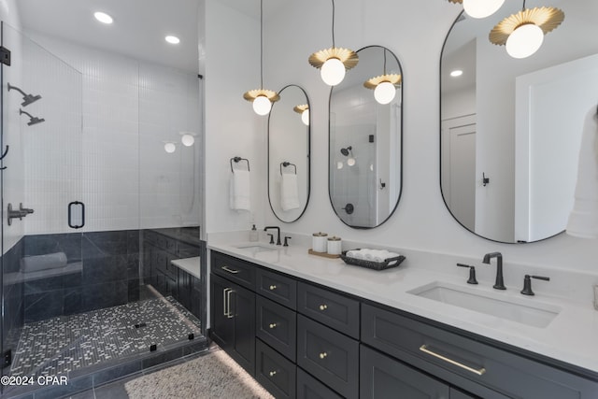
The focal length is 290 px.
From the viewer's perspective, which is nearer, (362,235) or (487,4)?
(487,4)

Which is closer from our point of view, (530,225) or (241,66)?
(530,225)

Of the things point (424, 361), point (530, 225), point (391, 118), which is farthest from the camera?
point (391, 118)

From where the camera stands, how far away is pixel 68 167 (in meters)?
2.80

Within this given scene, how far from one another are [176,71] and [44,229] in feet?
7.20

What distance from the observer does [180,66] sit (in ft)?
12.4

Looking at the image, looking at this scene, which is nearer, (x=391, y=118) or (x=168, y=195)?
(x=391, y=118)

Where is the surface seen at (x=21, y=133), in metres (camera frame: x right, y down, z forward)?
(-2.21, -0.53, 2.28)

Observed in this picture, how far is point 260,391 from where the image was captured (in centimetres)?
197

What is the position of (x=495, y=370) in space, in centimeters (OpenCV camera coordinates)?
(61, 53, 89)

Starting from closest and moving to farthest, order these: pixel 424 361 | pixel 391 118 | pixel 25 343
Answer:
pixel 424 361
pixel 391 118
pixel 25 343

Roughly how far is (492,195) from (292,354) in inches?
54.2

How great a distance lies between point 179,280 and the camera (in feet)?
10.1

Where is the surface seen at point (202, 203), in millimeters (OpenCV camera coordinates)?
(-907, 35, 2684)

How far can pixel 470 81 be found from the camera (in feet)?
4.95

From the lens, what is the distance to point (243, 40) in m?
2.86

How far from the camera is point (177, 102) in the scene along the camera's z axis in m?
3.05

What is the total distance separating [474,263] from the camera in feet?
4.82

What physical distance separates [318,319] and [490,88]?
1467 millimetres

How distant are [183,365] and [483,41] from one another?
297cm

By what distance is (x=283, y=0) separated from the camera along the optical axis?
2.62 metres

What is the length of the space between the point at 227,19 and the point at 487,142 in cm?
253

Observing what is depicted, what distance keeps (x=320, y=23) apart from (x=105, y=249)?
3.32 meters
